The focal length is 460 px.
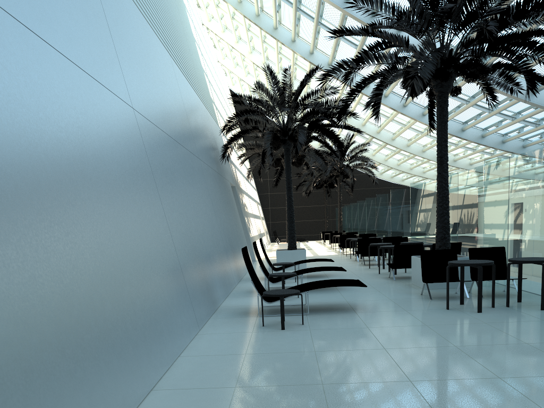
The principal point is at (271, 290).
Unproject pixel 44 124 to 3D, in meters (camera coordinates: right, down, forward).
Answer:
(-1.80, -1.32, 3.67)

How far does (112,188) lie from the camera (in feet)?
15.8

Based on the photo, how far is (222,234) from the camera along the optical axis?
11.9 m

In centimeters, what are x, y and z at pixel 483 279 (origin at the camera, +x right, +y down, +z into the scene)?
(409, -21, 895)

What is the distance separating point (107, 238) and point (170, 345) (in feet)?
5.10

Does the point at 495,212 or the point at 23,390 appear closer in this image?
the point at 23,390

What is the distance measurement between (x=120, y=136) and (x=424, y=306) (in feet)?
18.0

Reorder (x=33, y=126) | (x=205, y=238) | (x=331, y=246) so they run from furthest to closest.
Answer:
(x=331, y=246), (x=205, y=238), (x=33, y=126)

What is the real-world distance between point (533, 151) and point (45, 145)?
832 centimetres

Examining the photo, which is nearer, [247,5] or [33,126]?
[33,126]

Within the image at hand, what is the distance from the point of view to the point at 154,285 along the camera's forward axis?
5.34 m

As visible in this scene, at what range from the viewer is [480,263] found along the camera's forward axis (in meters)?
7.15

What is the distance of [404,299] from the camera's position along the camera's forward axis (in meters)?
8.75

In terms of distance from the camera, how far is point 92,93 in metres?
4.97

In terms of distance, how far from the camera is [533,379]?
13.9ft

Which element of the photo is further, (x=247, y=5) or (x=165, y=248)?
(x=247, y=5)

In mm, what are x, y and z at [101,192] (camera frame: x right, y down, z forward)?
(-1648, -947, 4468)

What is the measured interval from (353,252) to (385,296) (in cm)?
1164

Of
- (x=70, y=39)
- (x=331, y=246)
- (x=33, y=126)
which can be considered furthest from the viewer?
(x=331, y=246)

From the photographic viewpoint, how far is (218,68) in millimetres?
30270

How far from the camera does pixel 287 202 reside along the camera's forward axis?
15.8 m

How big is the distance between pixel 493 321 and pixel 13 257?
607 centimetres

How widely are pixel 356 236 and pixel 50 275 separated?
21.9 m
